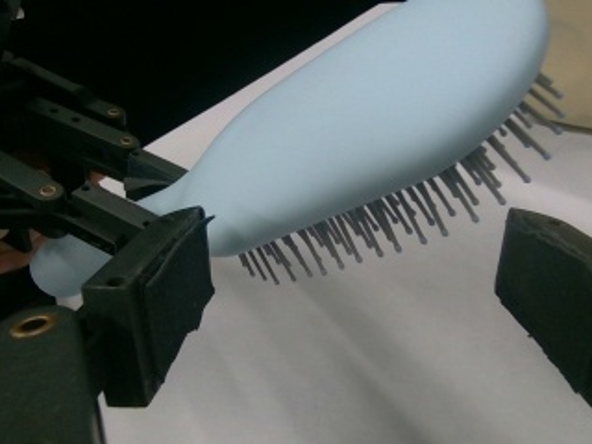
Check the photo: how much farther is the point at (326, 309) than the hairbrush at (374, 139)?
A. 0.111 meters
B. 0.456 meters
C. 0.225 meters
A
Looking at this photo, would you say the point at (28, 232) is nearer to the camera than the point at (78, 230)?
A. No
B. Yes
A
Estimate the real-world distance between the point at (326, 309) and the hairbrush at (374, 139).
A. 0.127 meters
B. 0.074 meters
A
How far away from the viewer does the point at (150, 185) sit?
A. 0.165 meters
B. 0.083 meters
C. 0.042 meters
A
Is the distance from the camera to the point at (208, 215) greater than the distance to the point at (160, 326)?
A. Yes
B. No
A
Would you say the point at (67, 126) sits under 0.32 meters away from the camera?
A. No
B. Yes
B
